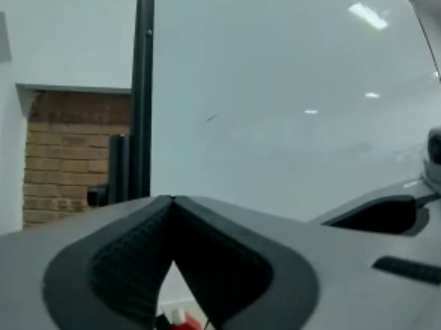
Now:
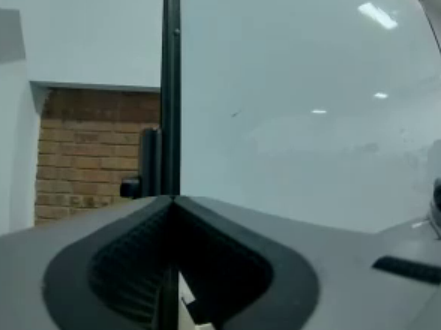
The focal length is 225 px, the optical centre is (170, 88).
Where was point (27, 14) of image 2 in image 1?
[12, 16]
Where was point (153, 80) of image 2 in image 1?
hidden
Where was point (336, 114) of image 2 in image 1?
[321, 117]
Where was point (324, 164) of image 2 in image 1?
[307, 169]
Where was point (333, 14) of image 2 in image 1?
[318, 13]
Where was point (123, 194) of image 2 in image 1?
[91, 201]
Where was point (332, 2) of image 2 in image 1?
[317, 1]
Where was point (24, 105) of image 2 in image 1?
[11, 108]
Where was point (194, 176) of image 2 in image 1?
[165, 184]
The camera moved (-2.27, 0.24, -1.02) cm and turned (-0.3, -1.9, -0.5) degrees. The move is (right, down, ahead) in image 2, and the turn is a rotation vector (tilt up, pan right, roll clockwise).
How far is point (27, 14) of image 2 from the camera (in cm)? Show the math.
Match in image 1: (12, 16)
Lens distortion: too large to triangulate
Estimated depth ≈ 83.5 cm
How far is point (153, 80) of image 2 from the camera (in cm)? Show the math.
Match in image 1: hidden, so can't triangulate
Estimated depth ≈ 101.6 cm
